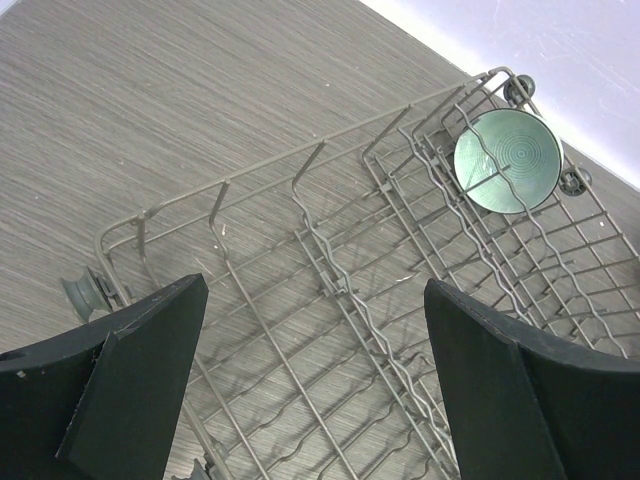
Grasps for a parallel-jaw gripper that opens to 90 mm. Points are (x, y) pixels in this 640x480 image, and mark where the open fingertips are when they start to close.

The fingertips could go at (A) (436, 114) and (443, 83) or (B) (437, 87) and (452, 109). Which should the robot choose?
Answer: B

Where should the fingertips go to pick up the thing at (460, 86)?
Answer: [[425, 81], [454, 115]]

